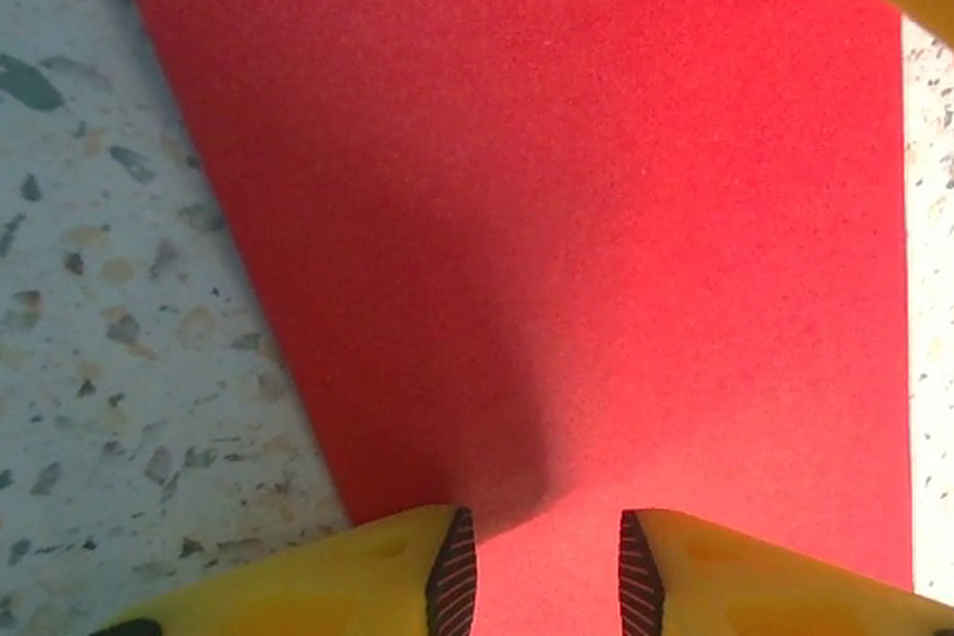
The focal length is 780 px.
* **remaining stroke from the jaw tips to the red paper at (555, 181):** 1.4 cm
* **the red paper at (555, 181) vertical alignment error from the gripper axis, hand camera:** 4.1 cm up
